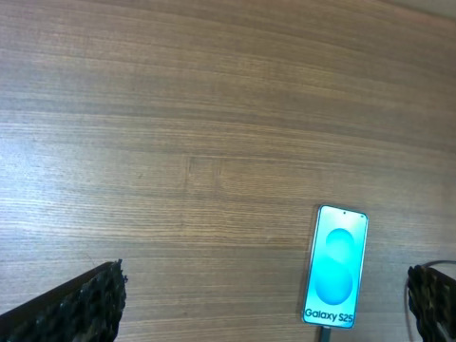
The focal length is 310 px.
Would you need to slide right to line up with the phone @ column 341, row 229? yes
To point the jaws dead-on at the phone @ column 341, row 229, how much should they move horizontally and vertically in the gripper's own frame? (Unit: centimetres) 8.9 cm to the right and 17.1 cm down
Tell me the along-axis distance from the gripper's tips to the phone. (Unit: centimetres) about 25.6 cm
